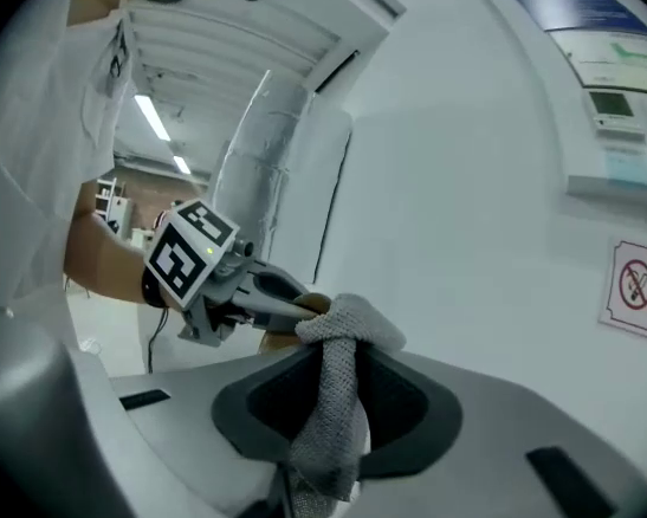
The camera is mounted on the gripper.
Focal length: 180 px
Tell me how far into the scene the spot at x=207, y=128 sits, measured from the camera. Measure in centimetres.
Roughly 264.8 centimetres.
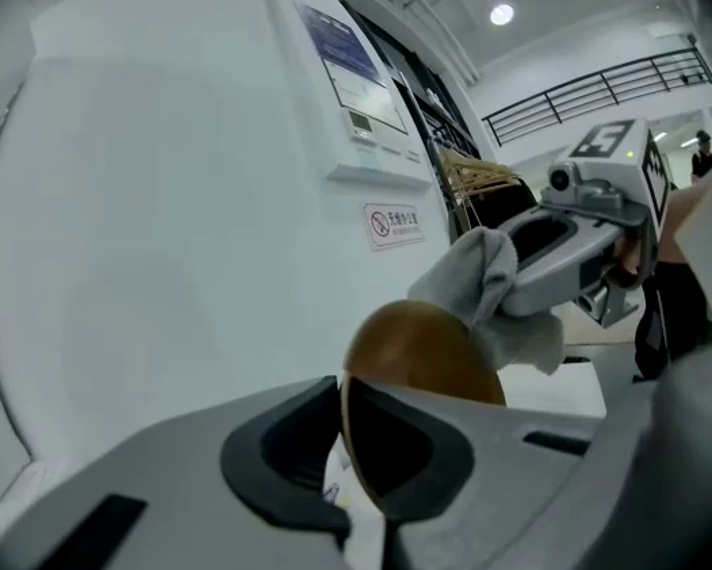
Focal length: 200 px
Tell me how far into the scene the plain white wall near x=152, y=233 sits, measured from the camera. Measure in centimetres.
Roughly 19.1 centimetres.
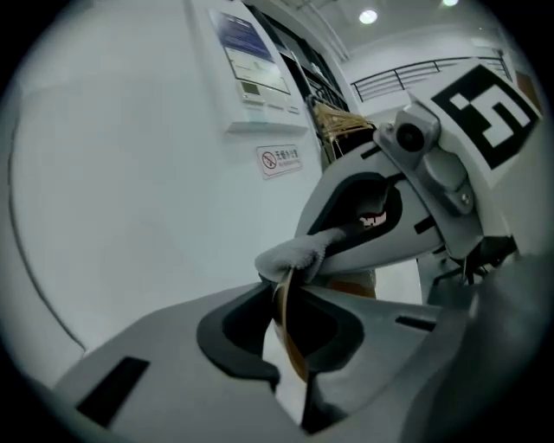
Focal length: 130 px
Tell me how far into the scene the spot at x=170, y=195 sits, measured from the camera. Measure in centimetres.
Roughly 24.4 centimetres.
